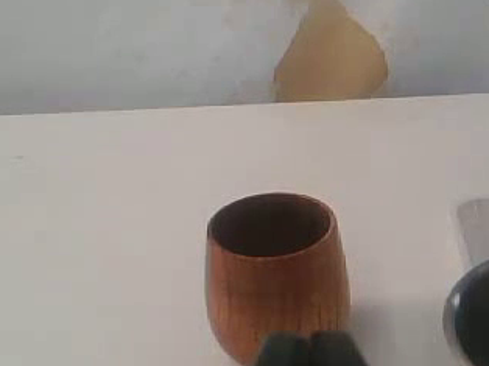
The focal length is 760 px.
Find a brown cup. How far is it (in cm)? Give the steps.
Location: (276, 274)
Edges: (206, 289), (343, 261)
Span in pixels = √((343 - 206)² + (289 - 261)²) = 140 px
Real span ≈ 6.9 cm
Depth = focal length × real span / span in pixels = 760 × 6.9 / 140 = 37.5 cm
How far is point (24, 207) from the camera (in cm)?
56.8
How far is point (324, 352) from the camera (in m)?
0.109
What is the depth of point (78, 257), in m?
0.510
